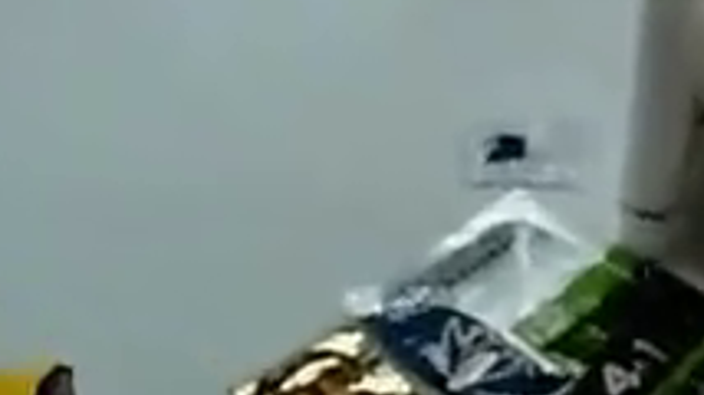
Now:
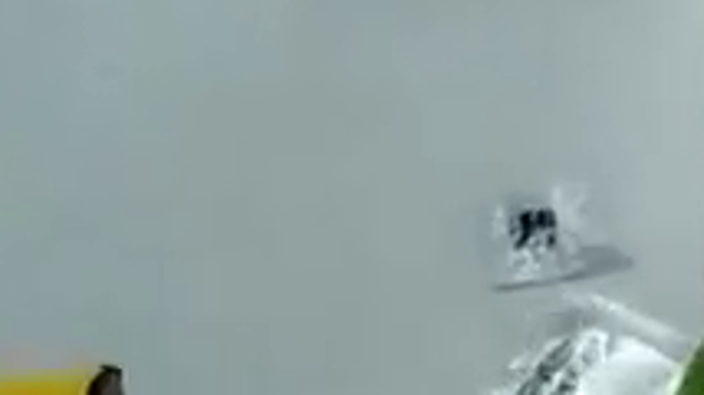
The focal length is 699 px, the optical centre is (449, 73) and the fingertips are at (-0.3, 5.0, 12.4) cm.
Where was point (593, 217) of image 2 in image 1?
[559, 146]
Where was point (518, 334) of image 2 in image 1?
[467, 214]
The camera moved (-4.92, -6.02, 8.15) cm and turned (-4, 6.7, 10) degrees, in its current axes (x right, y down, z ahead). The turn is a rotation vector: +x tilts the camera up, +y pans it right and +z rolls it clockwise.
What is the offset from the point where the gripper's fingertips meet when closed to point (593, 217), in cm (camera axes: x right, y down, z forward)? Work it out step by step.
Same point in image 1: (559, 146)
Lens distortion: small
Corrected for the turn = (559, 146) rotated by (4, -6.7, -10) degrees = (483, 84)
Shift in y = 84 - 217 = -133 px
Pixels from centre = 84 - 73 = 11 px
Depth = (focal length * move down - pixels from centre * move ahead) / shift = (699 * (-6.02) - 11 * 8.15) / (-133) = (-4207.98 - 89.65) / (-133) = -4297.63 / (-133) = 32.3 cm
Right of the camera ~ 6.9 cm
Down from the camera ~ 6.9 cm
From the fingertips = (right, down, depth) - fingertips = (6.9, 6.9, 32.3) - (-0.3, 5.0, 12.4) = (7.2, 1.9, 19.9) cm
If I closed now, would that point be between the fingertips? no
